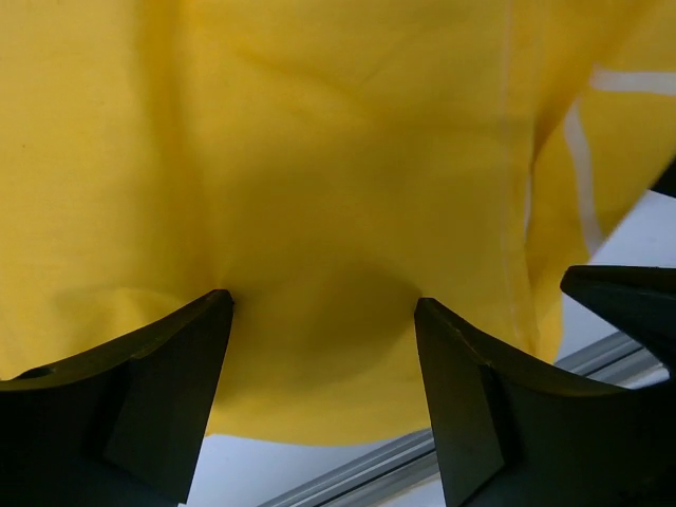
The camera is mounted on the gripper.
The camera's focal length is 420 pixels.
Can you tell how far the point at column 256, row 151 is from the camera? Measure in metres. Just the number.
0.138
Please report the distance between the lens and the point at column 173, row 119. Measure in metres. Just the number.
0.134
Is the point at column 523, row 137 less than 0.1 meters away from where the picture was taken? Yes or no?
no
